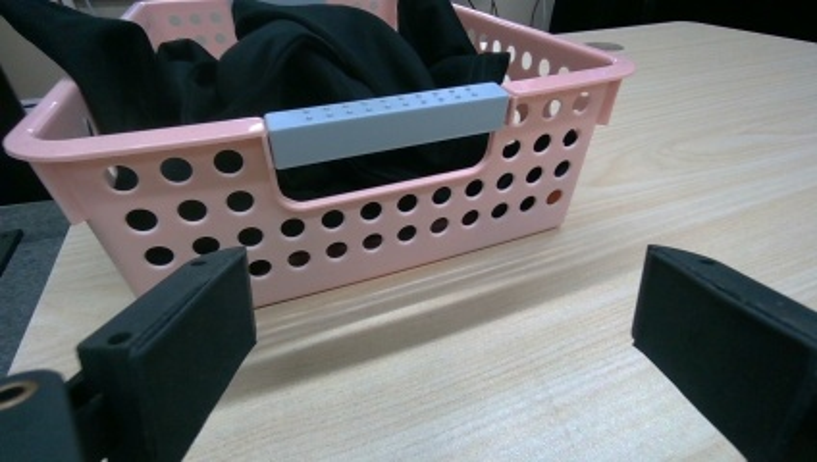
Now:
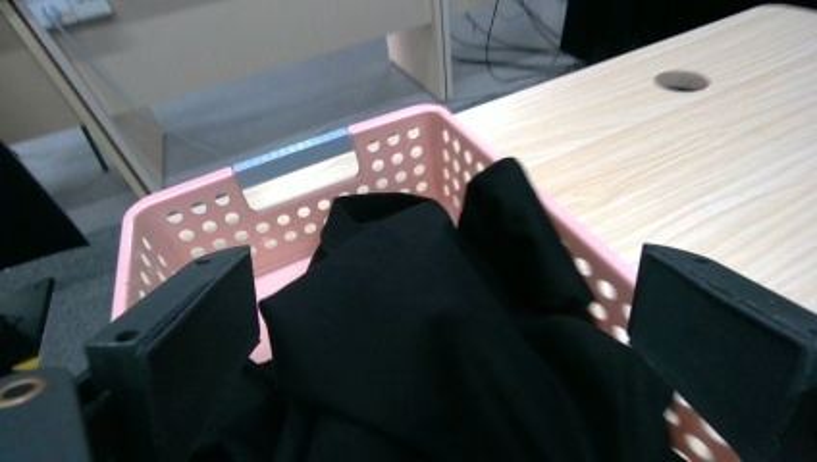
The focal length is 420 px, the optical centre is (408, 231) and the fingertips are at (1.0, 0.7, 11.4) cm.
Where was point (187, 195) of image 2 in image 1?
[188, 5]
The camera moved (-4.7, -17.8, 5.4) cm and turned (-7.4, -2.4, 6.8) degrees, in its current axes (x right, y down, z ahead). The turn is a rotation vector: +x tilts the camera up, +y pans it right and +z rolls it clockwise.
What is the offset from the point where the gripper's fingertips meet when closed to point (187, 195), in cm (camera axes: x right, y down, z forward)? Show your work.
In image 1: (188, 5)
Lens distortion: small
With the camera's turn undone = (188, 5) rotated by (7.4, 2.4, -6.8) degrees = (164, -35)
Disparity in y = -35 - 195 = -230 px
Pixels from centre = -35 - 231 = -266 px
Depth = (focal length * move down - pixels from centre * move ahead) / disparity = (420 * (-17.8) - (-266) * 5.4) / (-230) = (-7476 - (-1436.4)) / (-230) = -6039.6 / (-230) = 26.3 cm
Right of the camera = (x - centre x) * depth / focal length = (187 - 408) * 26.3 / 420 = -13.8 cm
Down from the camera = (y - centre y) * depth / focal length = (195 - 231) * 26.3 / 420 = -2.3 cm
From the fingertips = (right, down, depth) - fingertips = (-13.8, -2.3, 26.3) - (1.0, 0.7, 11.4) = (-14.8, -3.0, 14.9) cm
Is that point where the fingertips would close? no
